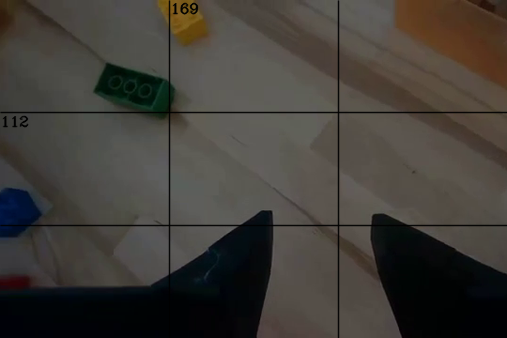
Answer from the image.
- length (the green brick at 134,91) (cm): 7.1
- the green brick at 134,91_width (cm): 3.4
